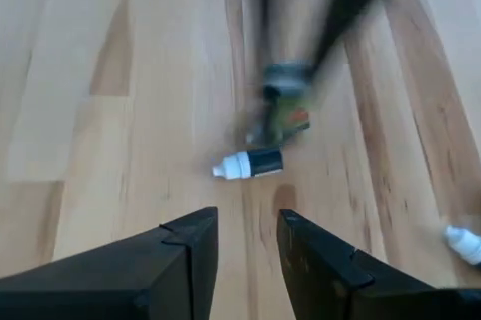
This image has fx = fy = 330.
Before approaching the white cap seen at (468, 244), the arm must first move 14 cm right and 6 cm down.
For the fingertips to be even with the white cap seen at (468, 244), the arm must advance 8 cm.
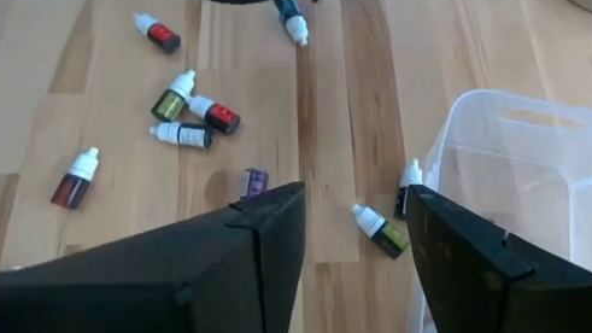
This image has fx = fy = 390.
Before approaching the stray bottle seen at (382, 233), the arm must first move 3 cm right and 11 cm down.
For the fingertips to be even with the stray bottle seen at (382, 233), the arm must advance 14 cm.
